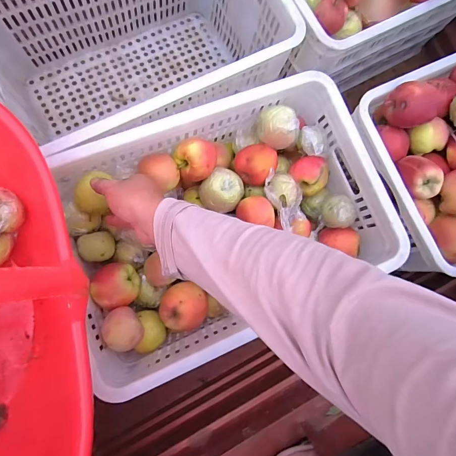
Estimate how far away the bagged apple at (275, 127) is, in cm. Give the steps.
Opposite edges: (277, 105), (277, 150)
Real size ≈ 8.2 cm
Size in the image = 150 - 105 = 45 px
Focal length ≈ 330 px
Distance from the camera = focal length * real size / size in the image = 330 * 8.2 / 45 = 60.1 cm
